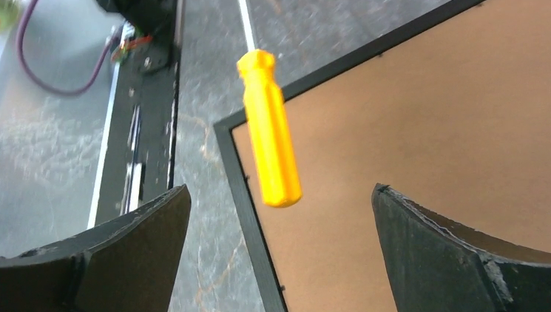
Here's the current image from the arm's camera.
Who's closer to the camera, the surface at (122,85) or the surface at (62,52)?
The surface at (122,85).
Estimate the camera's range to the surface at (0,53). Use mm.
Approx. 718 mm.
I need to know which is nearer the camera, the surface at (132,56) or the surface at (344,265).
The surface at (344,265).
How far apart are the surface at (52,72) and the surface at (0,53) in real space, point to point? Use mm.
Approx. 223 mm.
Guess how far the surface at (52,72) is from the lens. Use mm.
Approx. 613 mm.
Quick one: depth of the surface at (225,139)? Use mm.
Approx. 387 mm.
